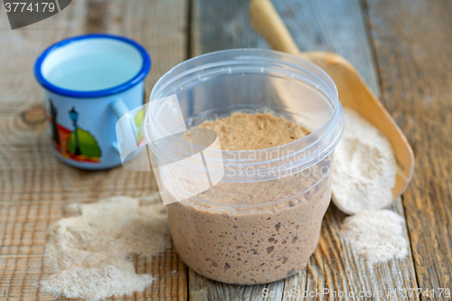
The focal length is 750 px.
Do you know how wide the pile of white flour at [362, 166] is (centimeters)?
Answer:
around 4.3 cm
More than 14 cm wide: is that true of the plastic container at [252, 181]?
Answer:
no
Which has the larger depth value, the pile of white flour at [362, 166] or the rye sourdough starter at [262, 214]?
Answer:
the pile of white flour
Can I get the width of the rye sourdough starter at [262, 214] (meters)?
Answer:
around 0.099 m
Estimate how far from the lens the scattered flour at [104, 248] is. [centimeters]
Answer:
around 47.1 cm
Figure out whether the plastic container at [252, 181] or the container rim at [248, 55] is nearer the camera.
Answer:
the plastic container
